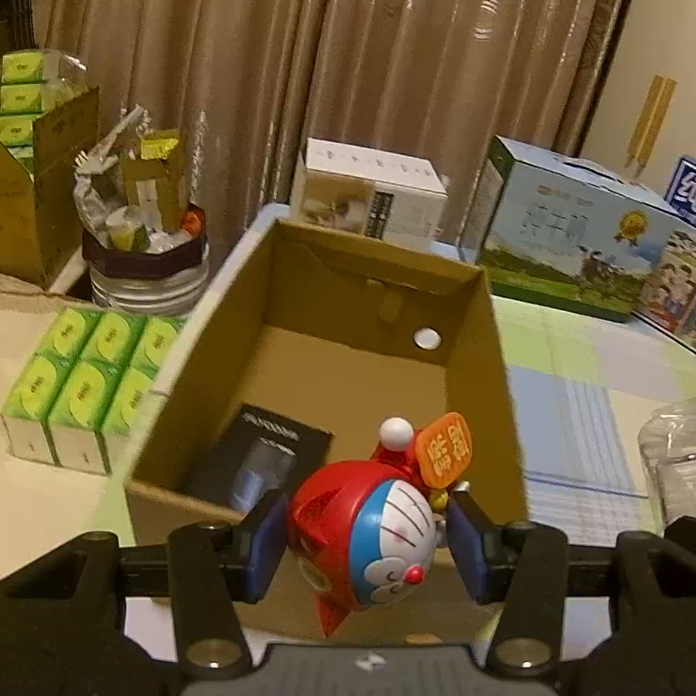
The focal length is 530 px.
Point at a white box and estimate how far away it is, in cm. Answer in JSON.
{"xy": [369, 190], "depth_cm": 62.0}
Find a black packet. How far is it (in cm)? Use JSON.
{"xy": [260, 452], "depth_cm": 37.0}
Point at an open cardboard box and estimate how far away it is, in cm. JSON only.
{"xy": [497, 378], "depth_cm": 38.7}
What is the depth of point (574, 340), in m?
0.692
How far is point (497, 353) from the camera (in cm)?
40.1
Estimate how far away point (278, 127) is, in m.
1.455
